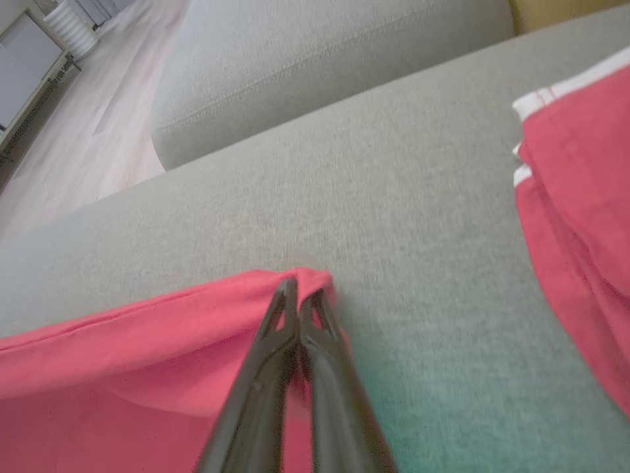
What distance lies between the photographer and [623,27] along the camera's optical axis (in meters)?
0.23

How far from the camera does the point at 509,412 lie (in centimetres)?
12.3

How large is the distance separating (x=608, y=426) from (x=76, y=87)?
10.078 ft

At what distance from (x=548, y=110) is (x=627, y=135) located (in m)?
0.04

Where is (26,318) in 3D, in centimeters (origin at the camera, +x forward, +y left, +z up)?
(28.7, 28.2, -7.9)

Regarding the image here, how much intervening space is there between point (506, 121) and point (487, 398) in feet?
0.53

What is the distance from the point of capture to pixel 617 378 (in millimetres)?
114

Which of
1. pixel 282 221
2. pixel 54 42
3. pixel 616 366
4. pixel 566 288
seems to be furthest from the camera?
pixel 54 42

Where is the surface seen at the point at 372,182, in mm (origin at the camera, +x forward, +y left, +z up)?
(214, -37, 35)

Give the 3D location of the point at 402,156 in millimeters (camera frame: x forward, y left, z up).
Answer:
(219, -57, 52)

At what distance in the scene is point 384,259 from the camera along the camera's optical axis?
0.18 meters

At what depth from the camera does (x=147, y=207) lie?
31.6 centimetres

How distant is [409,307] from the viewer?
0.16 metres

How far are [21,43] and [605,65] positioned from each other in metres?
3.11

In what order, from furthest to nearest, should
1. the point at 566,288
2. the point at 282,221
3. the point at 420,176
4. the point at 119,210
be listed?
the point at 119,210 → the point at 282,221 → the point at 420,176 → the point at 566,288

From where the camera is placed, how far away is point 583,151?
14.3 centimetres

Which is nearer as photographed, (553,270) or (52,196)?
(553,270)

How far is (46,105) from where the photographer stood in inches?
94.27

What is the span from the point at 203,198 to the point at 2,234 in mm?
1841

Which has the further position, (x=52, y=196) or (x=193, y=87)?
(x=52, y=196)

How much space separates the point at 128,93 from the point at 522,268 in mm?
2057

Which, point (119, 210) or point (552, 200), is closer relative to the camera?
point (552, 200)

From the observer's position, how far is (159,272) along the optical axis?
241 millimetres
